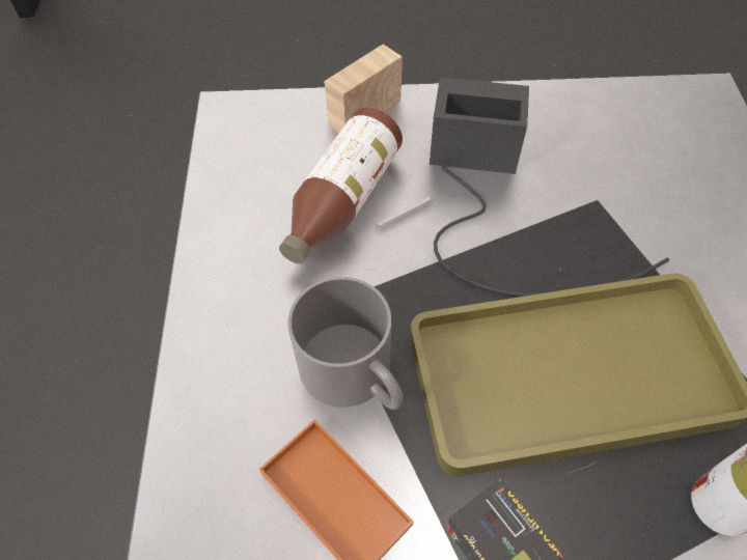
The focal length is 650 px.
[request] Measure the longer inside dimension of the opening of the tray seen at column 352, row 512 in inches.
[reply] 5 inches
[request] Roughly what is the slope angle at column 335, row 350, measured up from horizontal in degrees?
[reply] 0 degrees
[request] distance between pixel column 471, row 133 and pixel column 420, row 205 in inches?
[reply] 4 inches
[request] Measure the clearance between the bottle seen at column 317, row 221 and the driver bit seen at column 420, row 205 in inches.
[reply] 1 inch
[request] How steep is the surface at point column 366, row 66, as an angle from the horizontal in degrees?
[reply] 0 degrees
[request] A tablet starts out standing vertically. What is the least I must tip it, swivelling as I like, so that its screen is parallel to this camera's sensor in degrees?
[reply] 57 degrees
